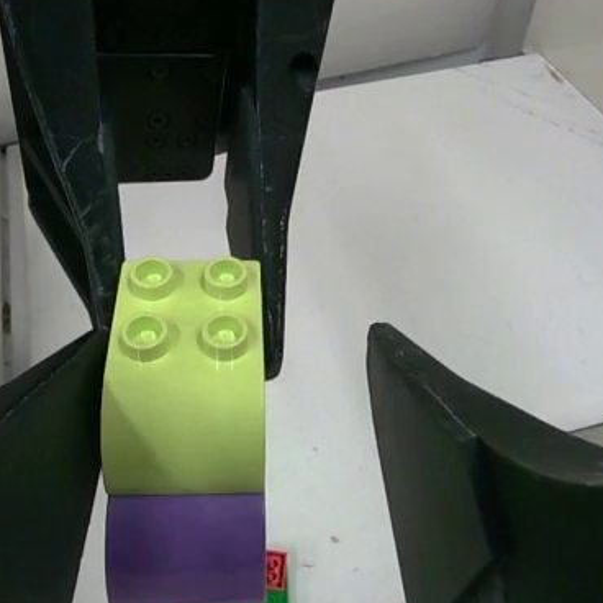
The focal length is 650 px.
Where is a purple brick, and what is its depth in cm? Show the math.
Position in the image: (187, 548)
Opposite edges: (105, 554), (264, 552)
Size in the image = √((264 - 105)² + (554 - 552)²) = 159 px
Physical size ≈ 3.0 cm
Distance = focal length · physical size / size in the image = 650 · 3.0 / 159 = 12.3 cm
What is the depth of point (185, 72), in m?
0.19
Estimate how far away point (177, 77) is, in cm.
19.0
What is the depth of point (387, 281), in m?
0.62
